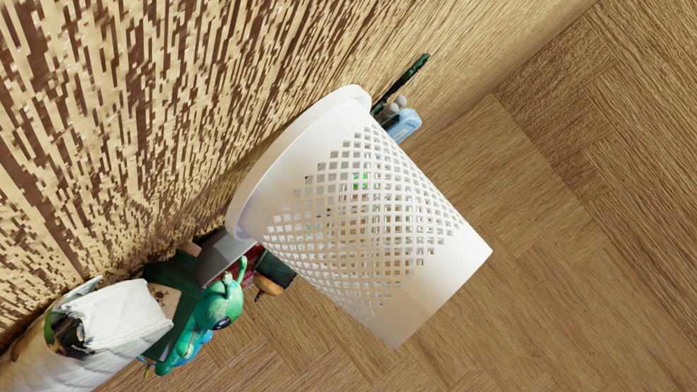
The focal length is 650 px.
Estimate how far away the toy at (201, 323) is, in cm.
86.0
